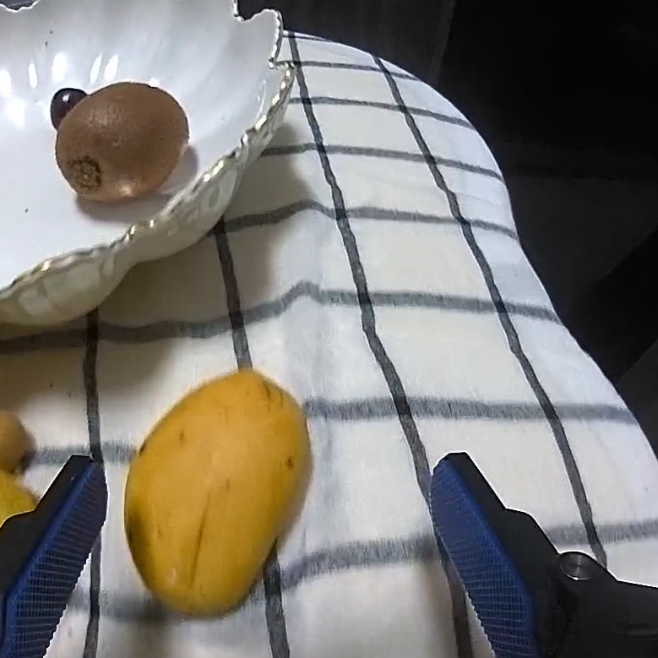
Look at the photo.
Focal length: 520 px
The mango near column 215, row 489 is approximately 1.9 inches in width.
